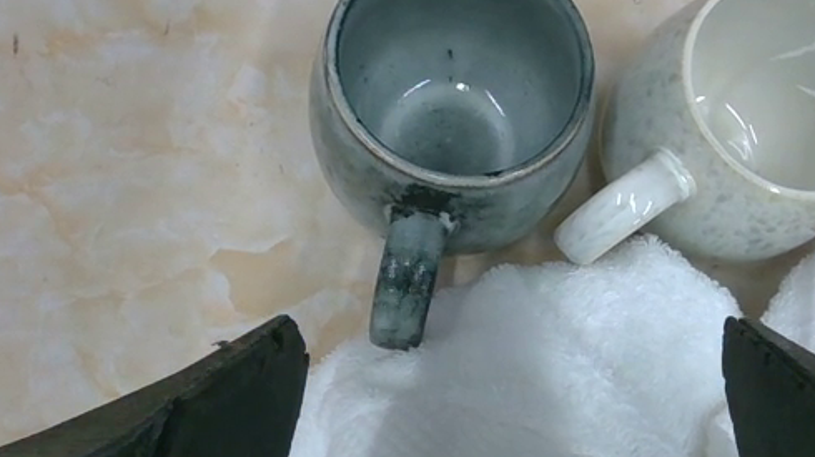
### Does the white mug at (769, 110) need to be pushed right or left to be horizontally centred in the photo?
left

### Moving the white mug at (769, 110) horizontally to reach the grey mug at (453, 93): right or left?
left

